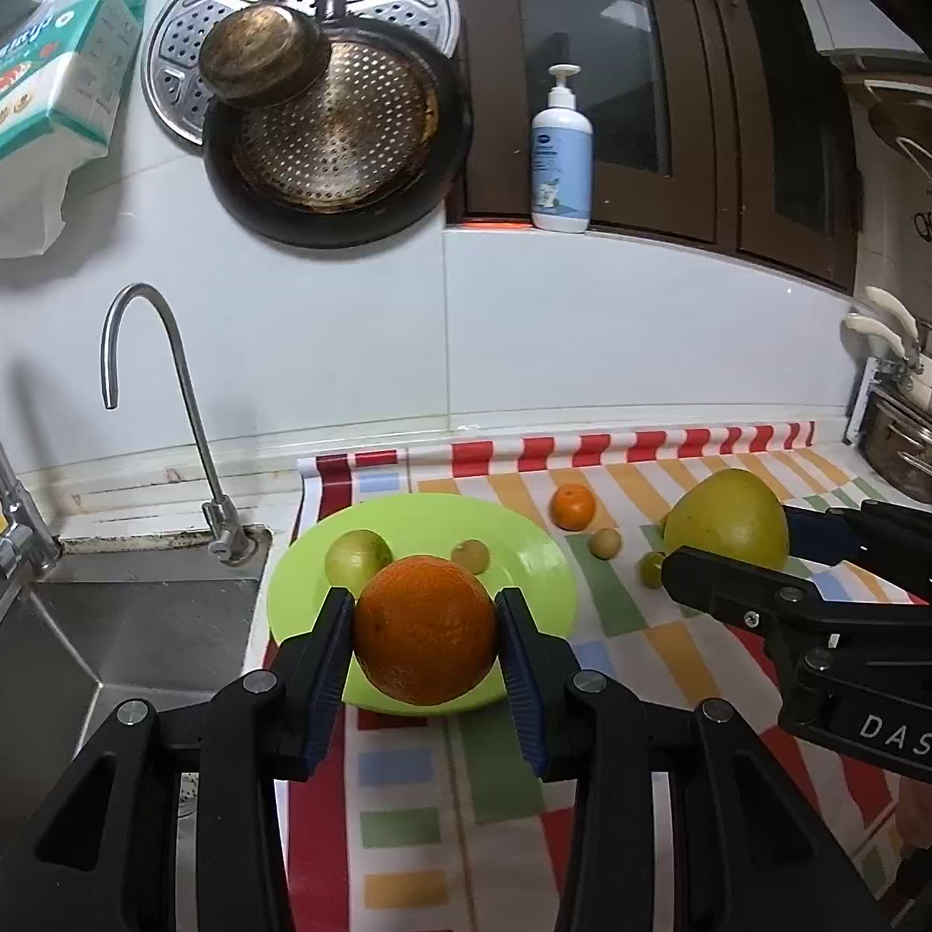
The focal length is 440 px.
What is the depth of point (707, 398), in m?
0.46
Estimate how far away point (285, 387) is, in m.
0.41
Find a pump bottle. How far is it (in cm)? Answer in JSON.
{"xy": [562, 158], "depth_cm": 31.3}
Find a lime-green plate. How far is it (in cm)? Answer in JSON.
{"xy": [537, 566], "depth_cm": 32.2}
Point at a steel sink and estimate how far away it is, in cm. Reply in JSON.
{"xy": [69, 645], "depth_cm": 28.9}
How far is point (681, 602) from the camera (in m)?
0.12
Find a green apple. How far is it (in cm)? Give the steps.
Pixel: (356, 555)
Opposite edges: (330, 585), (378, 535)
Size in the image = √((378 − 330)² + (585 − 535)²) = 69 px
Real size ≈ 4.8 cm
Depth = focal length × real size ÷ size in the image = 440 × 4.8 ÷ 69 = 30.6 cm
